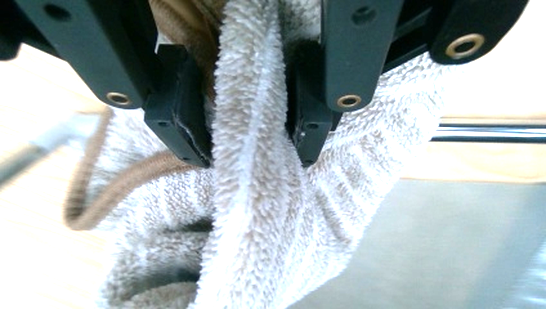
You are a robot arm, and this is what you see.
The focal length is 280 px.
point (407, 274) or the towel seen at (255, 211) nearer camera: The towel seen at (255, 211)
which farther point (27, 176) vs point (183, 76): Point (27, 176)
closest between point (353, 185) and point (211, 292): Point (211, 292)
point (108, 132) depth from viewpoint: 11.4 centimetres
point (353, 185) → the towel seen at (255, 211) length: 5.4 centimetres
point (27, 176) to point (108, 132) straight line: 10.9 centimetres
